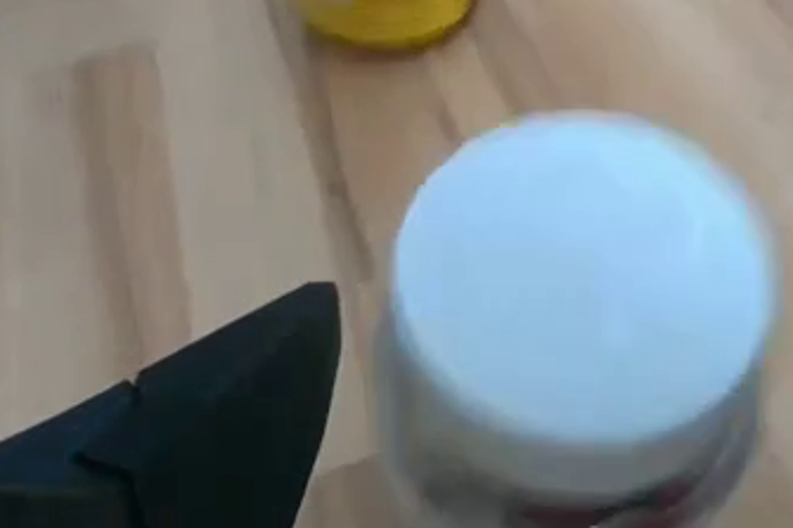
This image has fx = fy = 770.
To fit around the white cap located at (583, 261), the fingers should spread 4.8 centimetres.
